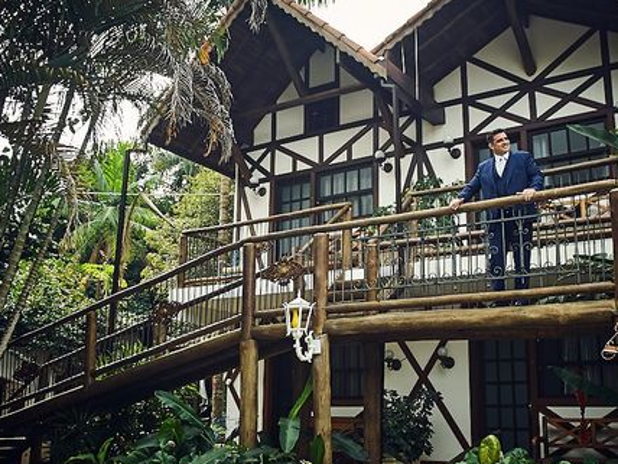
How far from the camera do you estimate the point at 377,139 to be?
13153 mm

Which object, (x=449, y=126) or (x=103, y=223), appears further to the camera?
(x=103, y=223)

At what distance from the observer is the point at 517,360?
1097 cm

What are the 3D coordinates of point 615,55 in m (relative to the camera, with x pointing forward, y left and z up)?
(10.96, -4.75, 2.73)

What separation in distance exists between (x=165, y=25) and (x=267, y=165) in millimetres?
6009

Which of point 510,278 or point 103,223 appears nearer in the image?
point 510,278

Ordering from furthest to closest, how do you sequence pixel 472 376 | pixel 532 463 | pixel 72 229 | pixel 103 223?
pixel 103 223 > pixel 472 376 > pixel 72 229 > pixel 532 463

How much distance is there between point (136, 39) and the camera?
900 cm

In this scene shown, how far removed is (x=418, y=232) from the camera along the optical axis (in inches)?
300

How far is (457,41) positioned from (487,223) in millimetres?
6038

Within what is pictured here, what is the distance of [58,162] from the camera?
8.42 m

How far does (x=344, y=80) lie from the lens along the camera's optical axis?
545 inches

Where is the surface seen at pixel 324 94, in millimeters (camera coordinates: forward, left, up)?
(13386, -288, 2538)

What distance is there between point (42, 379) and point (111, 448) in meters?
1.90

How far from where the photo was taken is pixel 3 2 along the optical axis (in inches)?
308

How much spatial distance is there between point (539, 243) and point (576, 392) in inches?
158

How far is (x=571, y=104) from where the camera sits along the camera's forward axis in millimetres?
11228

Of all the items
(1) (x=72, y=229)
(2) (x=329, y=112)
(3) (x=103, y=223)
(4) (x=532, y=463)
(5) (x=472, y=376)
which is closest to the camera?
(4) (x=532, y=463)

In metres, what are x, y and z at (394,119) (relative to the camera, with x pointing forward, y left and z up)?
(11.43, -1.37, 1.79)

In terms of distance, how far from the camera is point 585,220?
6887 mm

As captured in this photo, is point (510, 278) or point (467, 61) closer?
point (510, 278)

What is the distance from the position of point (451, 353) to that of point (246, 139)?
6.39 metres

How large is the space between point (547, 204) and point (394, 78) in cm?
391
